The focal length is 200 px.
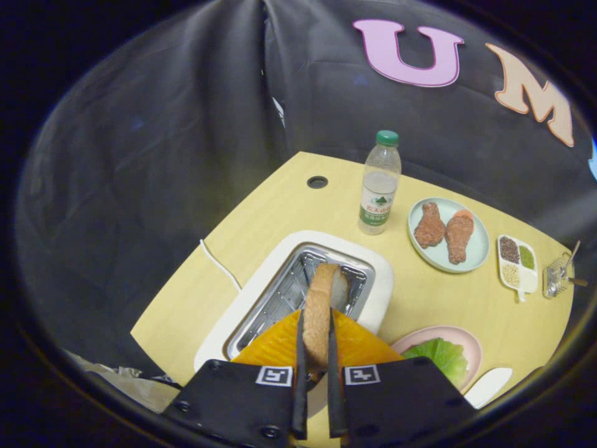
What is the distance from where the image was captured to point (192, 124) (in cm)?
43.9

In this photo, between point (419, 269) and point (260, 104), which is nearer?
point (419, 269)

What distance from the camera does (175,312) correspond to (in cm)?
31.4

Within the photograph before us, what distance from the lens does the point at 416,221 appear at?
0.376 meters

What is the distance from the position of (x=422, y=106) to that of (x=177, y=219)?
0.789 meters

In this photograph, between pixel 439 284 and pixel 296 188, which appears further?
pixel 296 188

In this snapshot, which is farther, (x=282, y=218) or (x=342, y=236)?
(x=282, y=218)

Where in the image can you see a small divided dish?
(517, 262)

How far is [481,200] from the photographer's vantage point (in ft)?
1.456

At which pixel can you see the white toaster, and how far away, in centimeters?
(264,292), 16.8 centimeters

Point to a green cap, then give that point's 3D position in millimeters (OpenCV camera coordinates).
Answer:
(387, 139), at (116, -133, 232)

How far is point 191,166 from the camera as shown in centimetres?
51.3

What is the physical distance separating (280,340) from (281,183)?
503 millimetres

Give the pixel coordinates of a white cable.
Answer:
(219, 265)

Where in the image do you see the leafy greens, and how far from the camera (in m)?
(441, 358), 0.175 m

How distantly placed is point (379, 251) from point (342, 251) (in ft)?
0.687

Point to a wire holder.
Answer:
(556, 277)

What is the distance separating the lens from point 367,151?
1.900 ft

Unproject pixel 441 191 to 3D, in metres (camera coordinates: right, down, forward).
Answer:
(0.384, -0.108, 0.450)

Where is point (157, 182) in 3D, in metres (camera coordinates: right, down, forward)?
(-0.393, -0.136, 0.454)

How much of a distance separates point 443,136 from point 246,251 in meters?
0.595

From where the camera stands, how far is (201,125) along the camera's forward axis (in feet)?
1.512

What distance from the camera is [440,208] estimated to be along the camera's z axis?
39.5 centimetres
